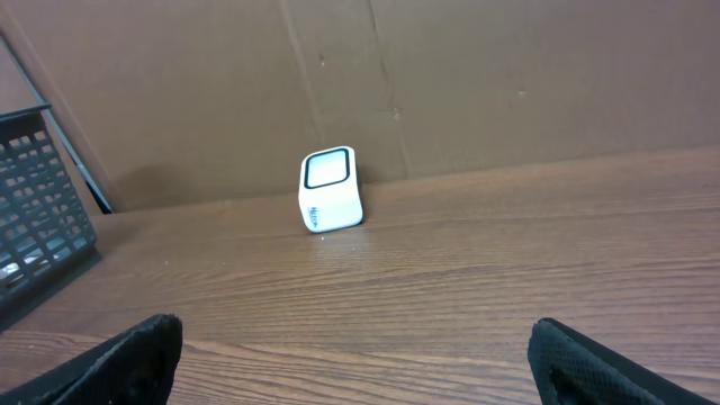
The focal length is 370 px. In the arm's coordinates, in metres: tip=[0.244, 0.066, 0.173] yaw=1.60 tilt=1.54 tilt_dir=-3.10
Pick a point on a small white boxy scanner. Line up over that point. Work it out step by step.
Small white boxy scanner: at (329, 196)
Where the gripper would land: below the image
Error right in the image ≈ -0.081 m
Error up in the image ≈ 0.409 m
Image right, in the arm's axes = (cos(yaw), sin(yaw)) = (cos(1.60), sin(1.60)) = (-0.029, 1.000)
Image up, in the arm's axes = (-sin(yaw), cos(yaw)) = (-1.000, -0.029)
Move = error right * image right + error up * image up = -0.081 * (-0.029, 1.000) + 0.409 * (-1.000, -0.029) = (-0.407, -0.093) m
Target = tip + move = (0.244, 0.066) + (-0.407, -0.093) = (-0.163, -0.027) m
Distance to move = sqrt((-0.407)^2 + (-0.093)^2) = 0.417 m
Lined up to begin with (within 0.02 m)? 0.417 >= 0.02, so no
